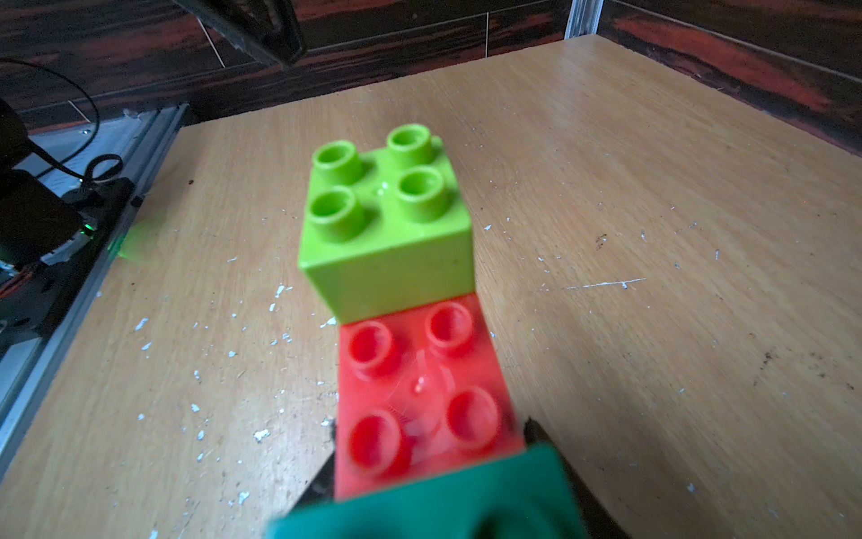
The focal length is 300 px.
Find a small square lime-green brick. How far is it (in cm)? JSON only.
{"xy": [387, 229], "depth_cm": 6.1}
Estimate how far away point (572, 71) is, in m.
0.47
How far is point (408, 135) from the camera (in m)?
0.07
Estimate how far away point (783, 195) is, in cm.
26.2
